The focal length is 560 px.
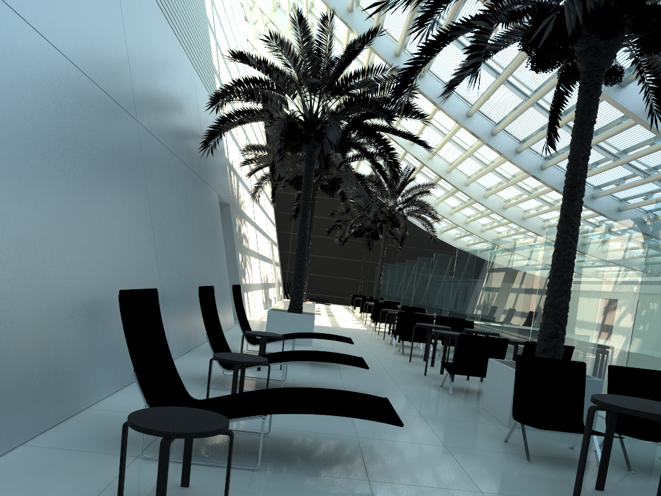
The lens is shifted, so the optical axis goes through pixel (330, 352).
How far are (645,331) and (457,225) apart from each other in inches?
979

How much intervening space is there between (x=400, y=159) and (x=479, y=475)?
24.3 meters

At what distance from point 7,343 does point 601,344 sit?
7.14 metres

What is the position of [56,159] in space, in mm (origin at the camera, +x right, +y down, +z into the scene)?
(-2415, -1700, 4960)

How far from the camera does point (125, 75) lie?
23.8ft

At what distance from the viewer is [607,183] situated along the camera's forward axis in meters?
17.4

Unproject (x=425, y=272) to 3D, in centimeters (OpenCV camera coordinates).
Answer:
(339, -286, 2016)

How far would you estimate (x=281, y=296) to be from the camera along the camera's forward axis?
34.1m

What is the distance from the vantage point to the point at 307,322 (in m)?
11.8

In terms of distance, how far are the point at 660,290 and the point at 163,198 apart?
678 cm

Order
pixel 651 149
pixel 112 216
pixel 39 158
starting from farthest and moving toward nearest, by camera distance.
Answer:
pixel 651 149 → pixel 112 216 → pixel 39 158

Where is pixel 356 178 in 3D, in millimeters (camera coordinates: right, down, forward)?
(801, -5333, 17238)

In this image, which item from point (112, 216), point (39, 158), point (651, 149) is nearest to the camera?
point (39, 158)

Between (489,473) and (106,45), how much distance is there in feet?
20.9

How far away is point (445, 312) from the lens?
674 inches

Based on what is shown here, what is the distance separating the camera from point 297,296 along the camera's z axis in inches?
481

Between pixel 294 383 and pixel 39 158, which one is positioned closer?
pixel 39 158

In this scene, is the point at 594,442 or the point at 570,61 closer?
the point at 594,442

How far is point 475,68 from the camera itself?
5187mm

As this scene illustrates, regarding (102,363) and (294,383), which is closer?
(102,363)

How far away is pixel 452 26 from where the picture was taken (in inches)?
276

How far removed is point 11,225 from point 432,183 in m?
22.2

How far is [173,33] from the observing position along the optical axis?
10.6 metres
